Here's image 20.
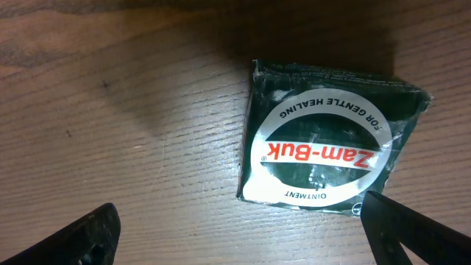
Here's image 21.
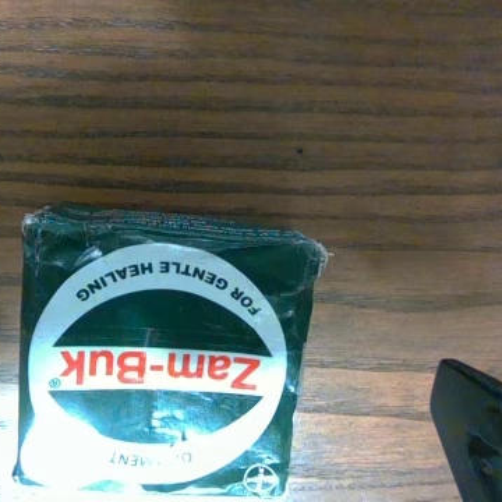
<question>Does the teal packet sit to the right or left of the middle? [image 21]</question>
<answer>Left.</answer>
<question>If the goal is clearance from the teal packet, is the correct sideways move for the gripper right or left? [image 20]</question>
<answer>Left.</answer>
